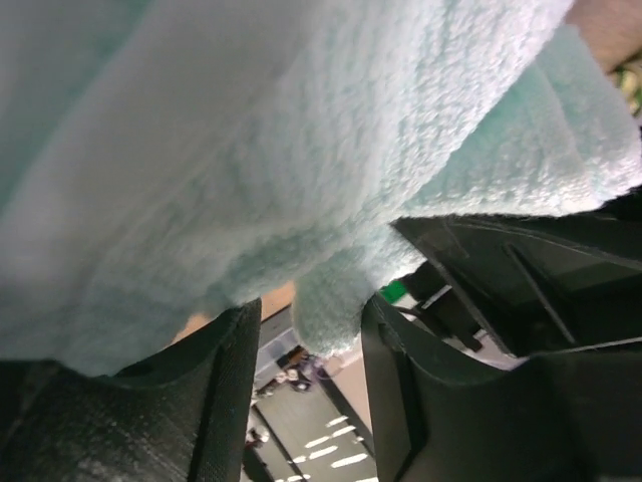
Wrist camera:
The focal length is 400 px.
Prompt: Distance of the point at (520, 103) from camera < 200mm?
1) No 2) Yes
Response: 2

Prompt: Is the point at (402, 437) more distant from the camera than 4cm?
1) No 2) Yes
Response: 2

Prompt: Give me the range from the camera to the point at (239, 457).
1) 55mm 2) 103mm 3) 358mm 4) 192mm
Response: 2

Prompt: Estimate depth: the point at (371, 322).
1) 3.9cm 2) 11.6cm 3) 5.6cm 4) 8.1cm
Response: 2

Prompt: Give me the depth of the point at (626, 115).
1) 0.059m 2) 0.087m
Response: 2

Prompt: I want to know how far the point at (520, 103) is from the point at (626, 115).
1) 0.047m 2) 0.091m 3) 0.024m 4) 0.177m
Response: 3

